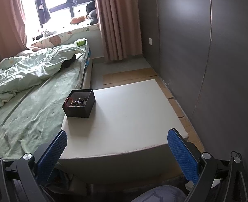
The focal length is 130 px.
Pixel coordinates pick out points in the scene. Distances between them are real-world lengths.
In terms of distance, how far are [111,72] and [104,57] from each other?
13.54 inches

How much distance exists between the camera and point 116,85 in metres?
1.450

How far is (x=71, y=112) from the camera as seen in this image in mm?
473

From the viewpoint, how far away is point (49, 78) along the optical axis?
0.814 metres

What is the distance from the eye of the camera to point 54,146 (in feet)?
0.276

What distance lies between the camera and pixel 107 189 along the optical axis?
0.609 meters

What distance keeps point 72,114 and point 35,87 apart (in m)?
0.528

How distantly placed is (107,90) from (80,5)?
2610 millimetres

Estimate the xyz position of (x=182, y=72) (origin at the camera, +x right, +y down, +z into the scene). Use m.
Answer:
(0.478, -0.225, 0.926)

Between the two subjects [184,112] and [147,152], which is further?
[184,112]

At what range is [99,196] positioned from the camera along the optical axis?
1.870 ft

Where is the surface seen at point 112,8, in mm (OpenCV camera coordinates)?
(-137, -1245, 1361)

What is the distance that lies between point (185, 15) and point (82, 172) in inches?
42.04

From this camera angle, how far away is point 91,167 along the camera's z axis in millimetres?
393

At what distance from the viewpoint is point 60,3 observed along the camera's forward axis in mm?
1865

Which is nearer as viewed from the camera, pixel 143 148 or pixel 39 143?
pixel 143 148
